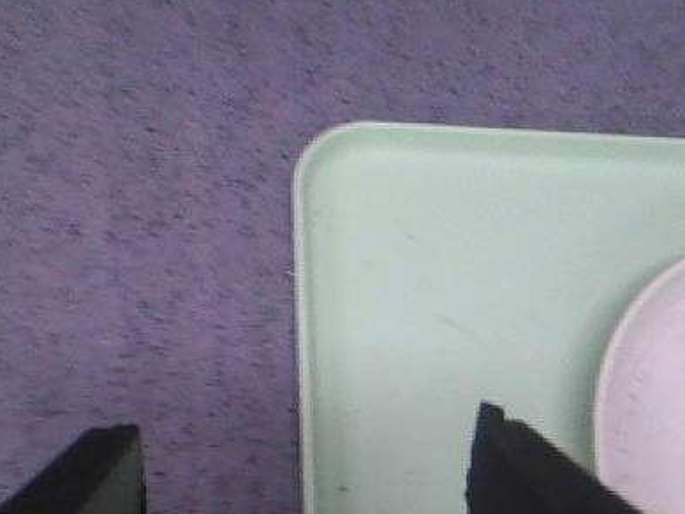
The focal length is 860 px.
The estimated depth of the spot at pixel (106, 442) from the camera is 0.107m.
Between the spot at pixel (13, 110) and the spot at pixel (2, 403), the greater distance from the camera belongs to the spot at pixel (13, 110).
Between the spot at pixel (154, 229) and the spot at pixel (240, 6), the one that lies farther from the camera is the spot at pixel (240, 6).
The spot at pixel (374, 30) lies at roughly 0.404m from the camera.
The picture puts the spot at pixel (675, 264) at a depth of 0.328m.
